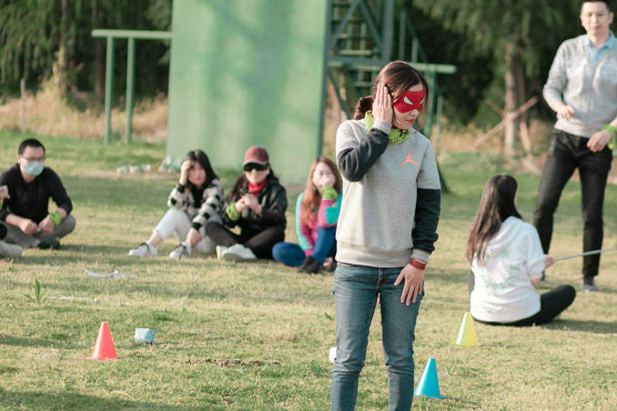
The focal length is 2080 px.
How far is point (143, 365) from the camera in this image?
34.9 feet

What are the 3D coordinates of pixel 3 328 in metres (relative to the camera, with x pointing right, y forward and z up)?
(-1.72, 11.76, -0.69)

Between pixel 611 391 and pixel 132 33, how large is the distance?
2763 centimetres

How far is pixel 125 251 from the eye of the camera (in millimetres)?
18182

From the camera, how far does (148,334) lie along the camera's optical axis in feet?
38.3

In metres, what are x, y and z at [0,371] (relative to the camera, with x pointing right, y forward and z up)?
(-1.48, 10.06, -0.80)

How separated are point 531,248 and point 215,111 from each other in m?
19.0

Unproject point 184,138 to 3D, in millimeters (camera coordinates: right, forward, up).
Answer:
(-1959, 32864, 1055)

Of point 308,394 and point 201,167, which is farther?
point 201,167

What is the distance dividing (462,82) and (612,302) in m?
41.5

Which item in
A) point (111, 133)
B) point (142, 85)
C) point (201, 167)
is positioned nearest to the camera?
point (201, 167)

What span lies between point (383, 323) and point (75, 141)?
1184 inches

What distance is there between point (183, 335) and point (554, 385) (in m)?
2.40

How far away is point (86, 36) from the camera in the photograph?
54.2 m

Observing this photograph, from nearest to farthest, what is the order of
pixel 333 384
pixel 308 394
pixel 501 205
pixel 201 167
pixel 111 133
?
pixel 333 384, pixel 308 394, pixel 501 205, pixel 201 167, pixel 111 133

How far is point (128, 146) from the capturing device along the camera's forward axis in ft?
124

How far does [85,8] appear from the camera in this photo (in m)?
51.7

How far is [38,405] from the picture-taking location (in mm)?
9101

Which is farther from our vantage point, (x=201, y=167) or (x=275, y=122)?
(x=275, y=122)

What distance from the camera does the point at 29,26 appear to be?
46428 mm

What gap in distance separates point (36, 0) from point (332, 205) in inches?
1174

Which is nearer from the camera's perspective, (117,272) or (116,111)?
(117,272)

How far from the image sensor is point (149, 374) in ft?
34.0
